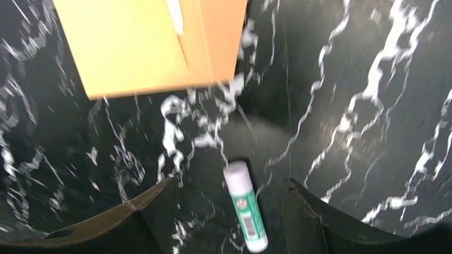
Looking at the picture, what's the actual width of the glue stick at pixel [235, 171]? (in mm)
About 18 millimetres.

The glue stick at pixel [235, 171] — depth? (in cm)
About 22.6 centimetres.

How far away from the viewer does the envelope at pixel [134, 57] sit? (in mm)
About 213 millimetres.

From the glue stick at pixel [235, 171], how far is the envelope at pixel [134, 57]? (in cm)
About 11.7 centimetres.

